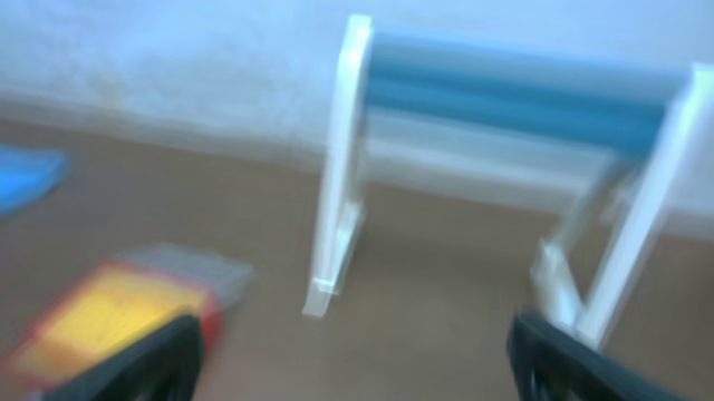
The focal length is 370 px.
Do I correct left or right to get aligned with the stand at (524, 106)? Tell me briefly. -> Going by the photo, right.
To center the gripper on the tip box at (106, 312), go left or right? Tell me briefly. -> Pretty sure it's left.
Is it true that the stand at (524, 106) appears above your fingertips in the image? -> Yes.
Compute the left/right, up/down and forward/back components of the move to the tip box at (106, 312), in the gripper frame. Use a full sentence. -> Move 0.223 m to the left, 0.163 m down and 0.159 m forward.
